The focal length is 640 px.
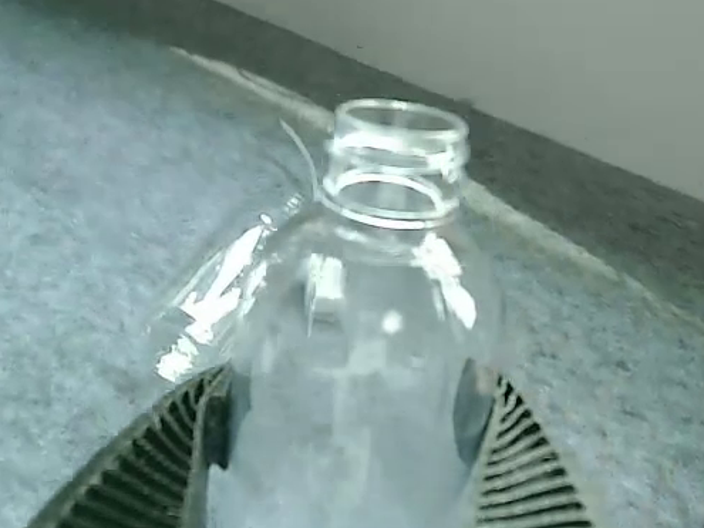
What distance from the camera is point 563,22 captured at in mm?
430

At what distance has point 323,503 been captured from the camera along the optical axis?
0.372ft

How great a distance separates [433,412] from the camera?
107 millimetres

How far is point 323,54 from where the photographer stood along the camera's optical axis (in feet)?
1.750

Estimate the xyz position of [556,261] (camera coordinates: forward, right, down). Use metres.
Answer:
(0.353, 0.111, -0.002)

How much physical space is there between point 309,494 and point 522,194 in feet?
1.055

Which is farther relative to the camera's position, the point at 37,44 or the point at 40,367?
the point at 37,44

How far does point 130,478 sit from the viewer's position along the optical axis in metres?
0.091

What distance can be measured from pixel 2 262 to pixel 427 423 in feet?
0.833

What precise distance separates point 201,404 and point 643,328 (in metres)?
0.270

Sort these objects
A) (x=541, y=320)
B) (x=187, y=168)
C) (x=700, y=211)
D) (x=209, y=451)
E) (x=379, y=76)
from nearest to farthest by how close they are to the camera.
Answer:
(x=209, y=451) < (x=541, y=320) < (x=187, y=168) < (x=700, y=211) < (x=379, y=76)

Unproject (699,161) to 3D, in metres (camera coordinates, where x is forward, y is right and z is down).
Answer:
(0.418, 0.221, -0.065)

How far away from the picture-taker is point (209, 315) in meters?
0.284

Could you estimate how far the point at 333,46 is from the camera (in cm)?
54.7

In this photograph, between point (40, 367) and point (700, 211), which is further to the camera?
point (700, 211)

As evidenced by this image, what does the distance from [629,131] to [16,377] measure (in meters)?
0.391

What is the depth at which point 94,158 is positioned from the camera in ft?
1.205
